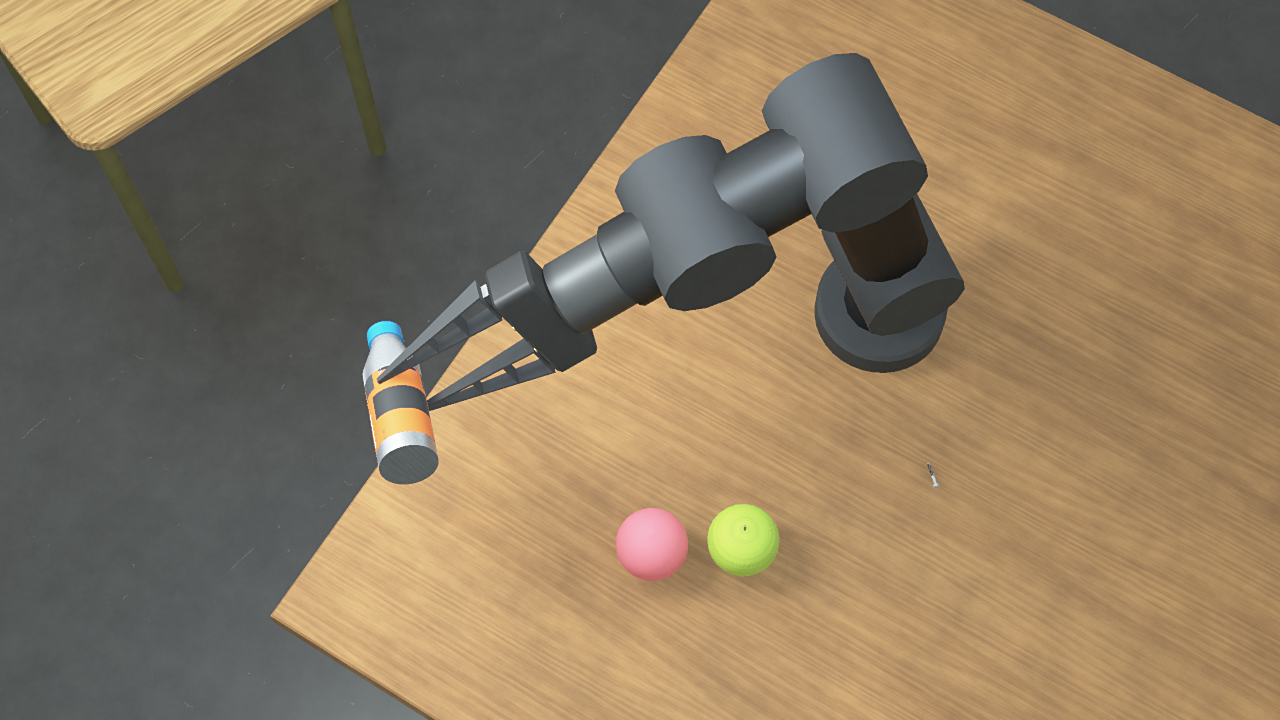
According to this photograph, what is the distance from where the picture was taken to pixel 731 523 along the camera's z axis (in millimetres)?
1734

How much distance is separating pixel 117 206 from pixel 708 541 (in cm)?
155.9

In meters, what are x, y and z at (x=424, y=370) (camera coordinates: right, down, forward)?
(-0.323, 0.016, 2.858)

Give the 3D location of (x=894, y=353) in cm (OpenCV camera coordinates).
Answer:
(24.4, -0.6, 182.7)

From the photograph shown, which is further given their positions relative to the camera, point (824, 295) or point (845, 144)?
point (824, 295)

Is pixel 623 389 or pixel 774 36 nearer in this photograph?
pixel 623 389

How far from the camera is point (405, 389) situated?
1581 mm

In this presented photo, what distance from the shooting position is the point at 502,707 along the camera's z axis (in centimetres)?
172.8

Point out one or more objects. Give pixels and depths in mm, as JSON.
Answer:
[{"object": "ball", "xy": [652, 544], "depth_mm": 1720}]

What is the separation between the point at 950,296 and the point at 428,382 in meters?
1.25

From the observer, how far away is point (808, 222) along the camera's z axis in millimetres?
1924

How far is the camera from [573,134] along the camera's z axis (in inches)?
118.86

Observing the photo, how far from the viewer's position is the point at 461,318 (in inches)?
61.56

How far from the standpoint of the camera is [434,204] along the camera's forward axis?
2.97 metres

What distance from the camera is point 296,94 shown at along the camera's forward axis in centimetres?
305.3

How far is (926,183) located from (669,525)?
0.47 m

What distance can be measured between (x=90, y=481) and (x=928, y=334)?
145.8cm

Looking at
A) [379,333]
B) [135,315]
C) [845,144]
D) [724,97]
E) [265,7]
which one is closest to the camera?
[845,144]
